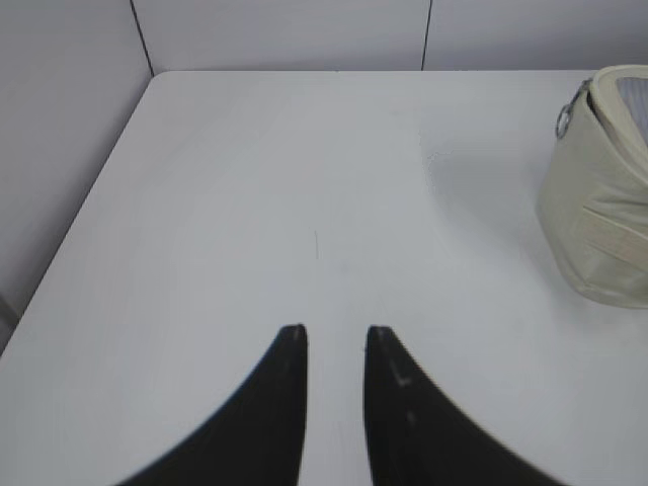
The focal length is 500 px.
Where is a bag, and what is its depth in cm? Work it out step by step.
Pixel: (596, 203)
Edges: (592, 77), (592, 300)
Apparent size = 300 - 77 = 223 px
Physical size: about 18.0 cm
Distance from the camera = focal length * physical size / apparent size = 500 * 18.0 / 223 = 40.4 cm
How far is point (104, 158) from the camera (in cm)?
58.2
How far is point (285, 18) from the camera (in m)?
0.655
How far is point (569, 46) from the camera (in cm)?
68.9
